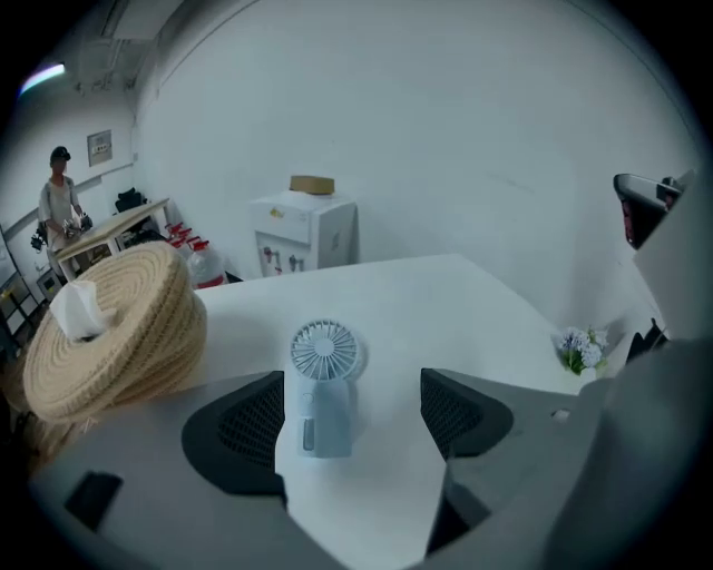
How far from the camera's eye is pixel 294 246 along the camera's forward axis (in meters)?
0.533

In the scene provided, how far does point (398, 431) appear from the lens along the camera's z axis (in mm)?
144

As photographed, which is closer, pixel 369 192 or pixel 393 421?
pixel 393 421

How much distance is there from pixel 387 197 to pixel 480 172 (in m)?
0.363

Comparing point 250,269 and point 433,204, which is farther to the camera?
point 250,269

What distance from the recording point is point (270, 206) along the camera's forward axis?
1.549 feet

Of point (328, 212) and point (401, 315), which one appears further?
point (328, 212)

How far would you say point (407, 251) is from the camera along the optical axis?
28.09 inches

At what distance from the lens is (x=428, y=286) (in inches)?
14.83

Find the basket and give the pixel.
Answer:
(107, 328)

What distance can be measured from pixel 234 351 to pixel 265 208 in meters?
0.464

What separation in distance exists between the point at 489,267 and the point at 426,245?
0.296 meters

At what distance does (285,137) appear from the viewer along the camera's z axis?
59.7cm

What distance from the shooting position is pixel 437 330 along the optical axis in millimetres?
271

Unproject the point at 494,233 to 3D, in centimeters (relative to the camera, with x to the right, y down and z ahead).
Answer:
(53.6, -20.5, 53.2)

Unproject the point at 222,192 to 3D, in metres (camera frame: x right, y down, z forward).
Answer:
(-0.936, -0.657, 0.901)

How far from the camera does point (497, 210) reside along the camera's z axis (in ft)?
1.595

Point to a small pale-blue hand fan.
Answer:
(323,390)

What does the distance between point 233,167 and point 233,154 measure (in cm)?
8.3
